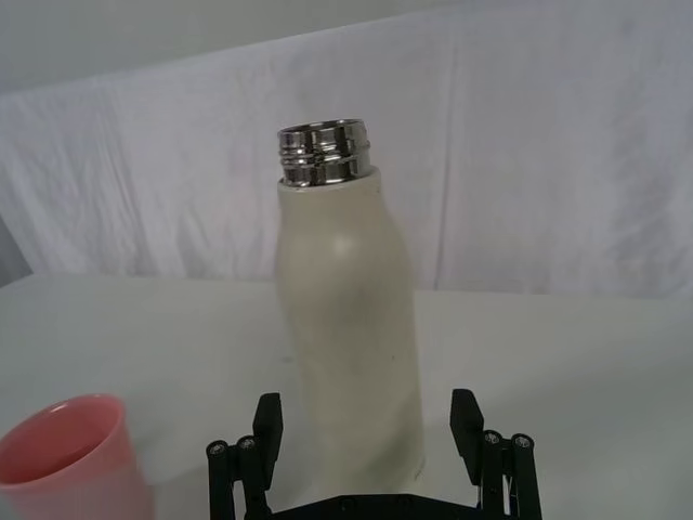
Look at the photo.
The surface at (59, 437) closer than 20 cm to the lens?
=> no
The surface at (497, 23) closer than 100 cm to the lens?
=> yes
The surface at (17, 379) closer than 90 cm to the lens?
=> yes
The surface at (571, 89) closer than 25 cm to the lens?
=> no
